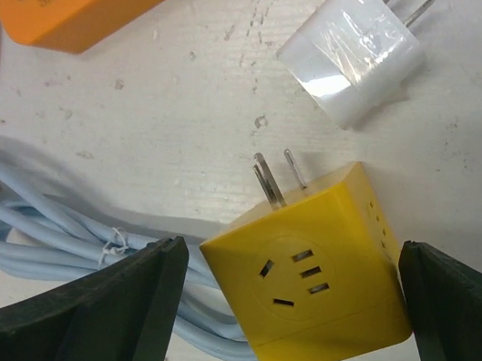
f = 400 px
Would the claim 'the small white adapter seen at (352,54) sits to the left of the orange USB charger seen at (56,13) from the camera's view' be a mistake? Yes.
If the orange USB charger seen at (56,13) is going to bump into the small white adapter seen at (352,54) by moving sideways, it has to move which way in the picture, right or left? Right.
